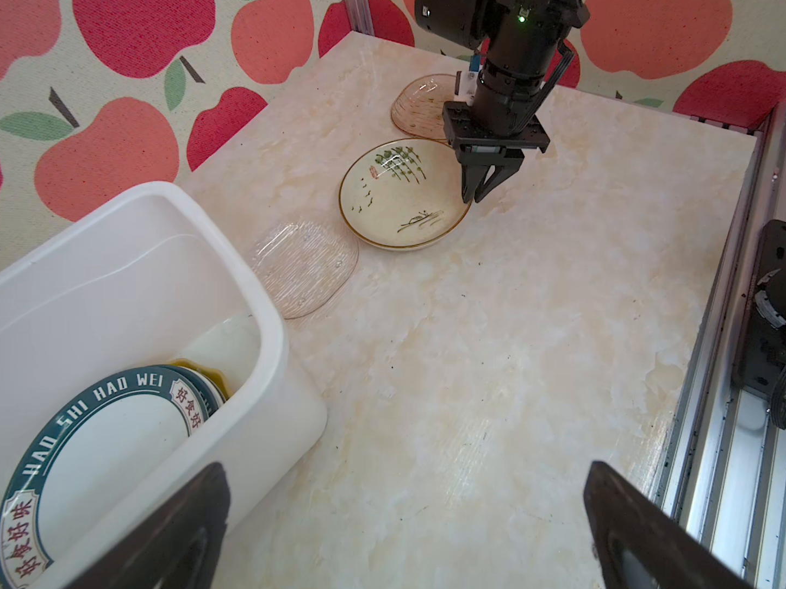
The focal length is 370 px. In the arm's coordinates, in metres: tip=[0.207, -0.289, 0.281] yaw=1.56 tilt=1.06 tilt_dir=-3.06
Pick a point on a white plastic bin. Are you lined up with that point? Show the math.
White plastic bin: pixel (100, 305)
Going straight down, the gripper lands at: (451, 513)
Offset right in the picture ≈ -0.304 m
Offset up in the picture ≈ 0.153 m
Picture right, in the arm's axes = (cos(yaw), sin(yaw)) = (cos(1.56), sin(1.56)) = (0.011, 1.000)
Picture up, in the arm's axes = (-sin(yaw), cos(yaw)) = (-1.000, 0.011)
Move = offset right * picture right + offset up * picture up = -0.304 * (0.011, 1.000) + 0.153 * (-1.000, 0.011) = (-0.156, -0.302) m
Goal = tip + move = (0.207, -0.289) + (-0.156, -0.302) = (0.051, -0.591) m
Length of the move = sqrt((-0.156)^2 + (-0.302)^2) = 0.340 m
Lined up (within 0.02 m)? 0.340 >= 0.02, so no
